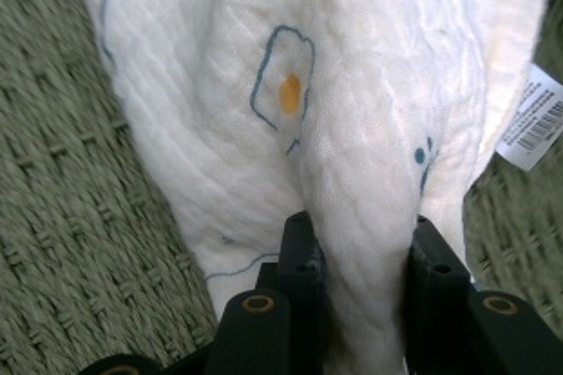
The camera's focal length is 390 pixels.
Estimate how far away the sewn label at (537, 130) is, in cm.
15.5
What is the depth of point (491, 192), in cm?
15.3
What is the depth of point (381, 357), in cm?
8.6
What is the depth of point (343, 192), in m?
0.08
